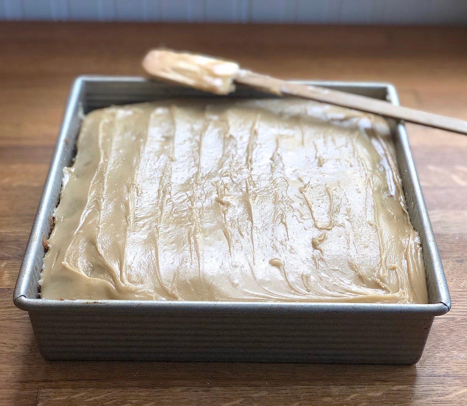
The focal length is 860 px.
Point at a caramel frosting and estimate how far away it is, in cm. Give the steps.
Location: (233, 205)
Edges: (60, 205), (404, 209)
Span in pixels = √((404 − 60)² + (209 − 205)²) = 344 px
Real span ≈ 22.3 cm
Distance from the camera = focal length × real span ÷ span in pixels = 860 × 22.3 ÷ 344 = 55.8 cm
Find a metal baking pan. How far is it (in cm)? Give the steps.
Location: (222, 318)
Edges: (26, 249), (445, 312)
Span in pixels = √((445 − 26)² + (312 − 249)²) = 424 px
Real span ≈ 24.7 cm
Distance from the camera = focal length × real span ÷ span in pixels = 860 × 24.7 ÷ 424 = 50.1 cm
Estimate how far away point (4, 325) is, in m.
0.54
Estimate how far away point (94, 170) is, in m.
0.59
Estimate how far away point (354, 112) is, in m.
0.65
